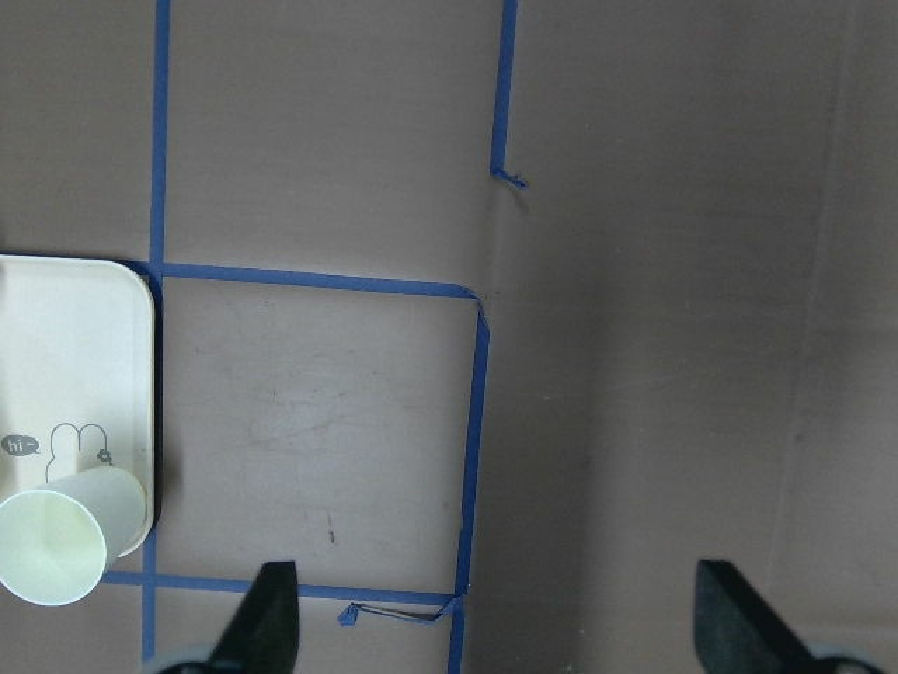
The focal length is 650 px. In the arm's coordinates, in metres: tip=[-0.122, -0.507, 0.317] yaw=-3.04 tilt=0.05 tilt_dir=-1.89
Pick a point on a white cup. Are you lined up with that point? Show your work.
White cup: pixel (66, 527)
Where the gripper would land: (465, 385)
Offset right in the picture ≈ -0.297 m
Offset up in the picture ≈ -0.097 m
Picture right, in the arm's axes = (cos(yaw), sin(yaw)) = (cos(-3.04), sin(-3.04)) = (-0.995, -0.101)
Picture up, in the arm's axes = (-sin(yaw), cos(yaw)) = (0.101, -0.995)
Move = offset right × picture right + offset up × picture up = -0.297 × (-0.995, -0.101) + (-0.097) × (0.101, -0.995) = (0.286, 0.127) m
Goal = tip + move = (-0.122, -0.507) + (0.286, 0.127) = (0.164, -0.380) m
Length of the move = √(0.286² + 0.127²) = 0.313 m
Lined up (within 0.02 m)? 0.313 ≥ 0.02, so no
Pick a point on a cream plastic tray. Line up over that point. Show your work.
Cream plastic tray: pixel (76, 316)
Where the gripper would land: (465, 385)
Offset right in the picture ≈ -0.283 m
Offset up in the picture ≈ 0.058 m
Picture right, in the arm's axes = (cos(yaw), sin(yaw)) = (cos(-3.04), sin(-3.04)) = (-0.995, -0.101)
Picture up, in the arm's axes = (-sin(yaw), cos(yaw)) = (0.101, -0.995)
Move = offset right × picture right + offset up × picture up = -0.283 × (-0.995, -0.101) + 0.058 × (0.101, -0.995) = (0.287, -0.029) m
Goal = tip + move = (-0.122, -0.507) + (0.287, -0.029) = (0.165, -0.536) m
Length of the move = √(0.287² + (-0.029)²) = 0.288 m
Lined up before moving (within 0.02 m)? 0.288 ≥ 0.02, so no
